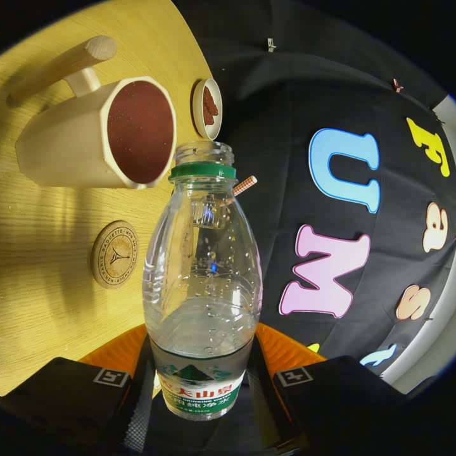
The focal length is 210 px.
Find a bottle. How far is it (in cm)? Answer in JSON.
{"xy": [202, 280], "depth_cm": 8.8}
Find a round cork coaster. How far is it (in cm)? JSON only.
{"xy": [114, 249], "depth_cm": 23.8}
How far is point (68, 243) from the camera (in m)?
0.175
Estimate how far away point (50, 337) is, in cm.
13.5
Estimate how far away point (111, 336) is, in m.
0.222
